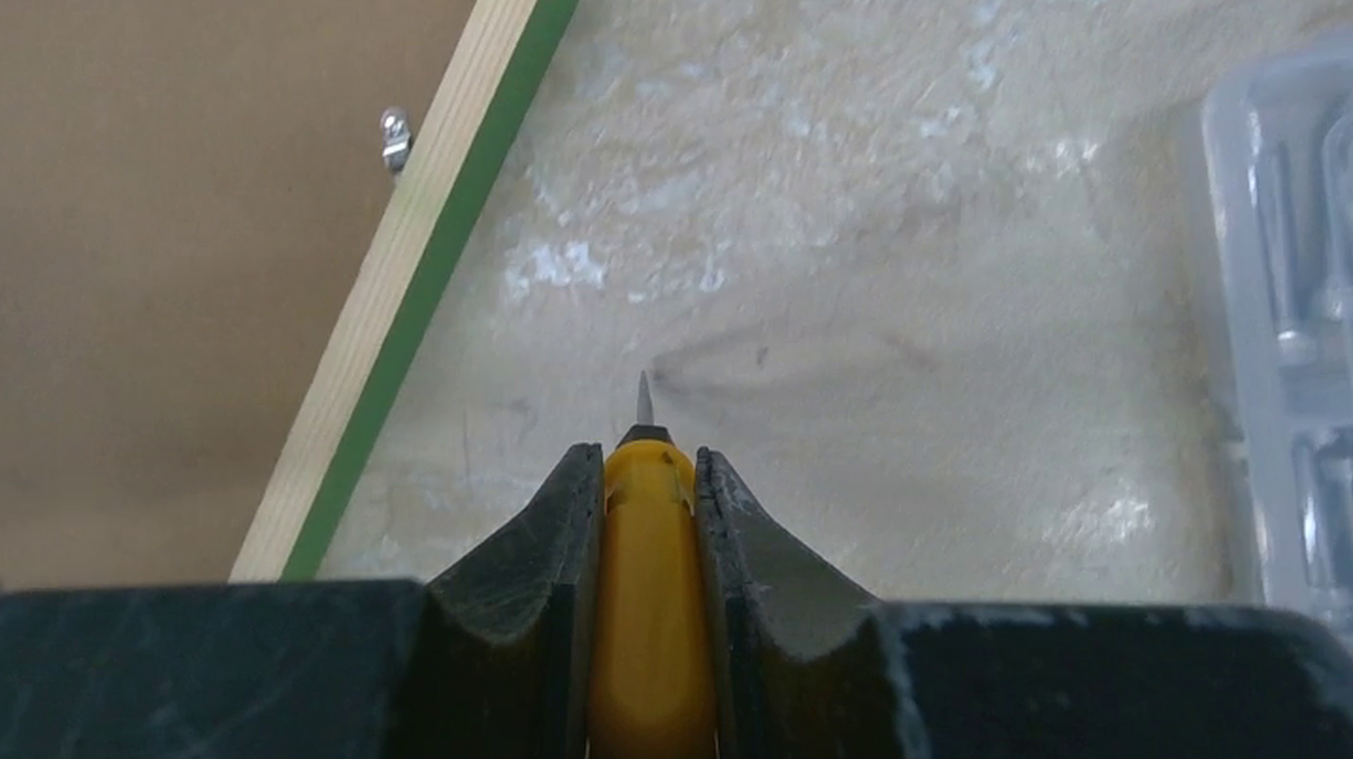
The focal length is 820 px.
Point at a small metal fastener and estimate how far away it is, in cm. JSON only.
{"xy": [396, 142], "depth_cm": 22.3}
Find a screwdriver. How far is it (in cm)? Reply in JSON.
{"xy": [647, 620], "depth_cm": 9.4}
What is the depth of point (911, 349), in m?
0.20
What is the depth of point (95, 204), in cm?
25.0
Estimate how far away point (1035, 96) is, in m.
0.19
